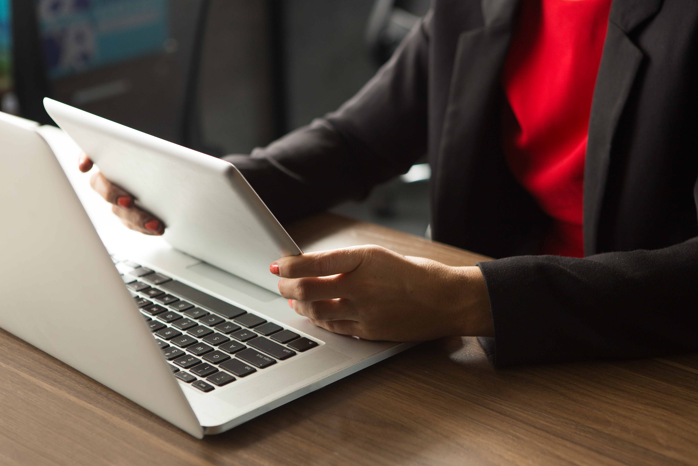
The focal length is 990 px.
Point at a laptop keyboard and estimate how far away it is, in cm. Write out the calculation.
Pixel: (206, 331)
Edge pixels: (112, 257), (275, 363)
Size in the image = √((275 − 112)² + (363 − 257)²) = 194 px
Real size ≈ 15.3 cm
Distance = focal length × real size ÷ size in the image = 990 × 15.3 ÷ 194 = 78.1 cm
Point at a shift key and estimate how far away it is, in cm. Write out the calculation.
Pixel: (271, 348)
Edge pixels: (248, 341), (294, 355)
Size in the image = √((294 − 248)² + (355 − 341)²) = 48 px
Real size ≈ 3.7 cm
Distance = focal length × real size ÷ size in the image = 990 × 3.7 ÷ 48 = 76.3 cm
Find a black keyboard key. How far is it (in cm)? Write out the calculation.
Pixel: (203, 299)
Edge pixels: (144, 279), (243, 313)
Size in the image = √((243 − 144)² + (313 − 279)²) = 105 px
Real size ≈ 8.9 cm
Distance = focal length × real size ÷ size in the image = 990 × 8.9 ÷ 105 = 83.9 cm
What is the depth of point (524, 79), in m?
1.104
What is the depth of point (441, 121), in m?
1.165
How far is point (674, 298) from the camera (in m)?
0.796
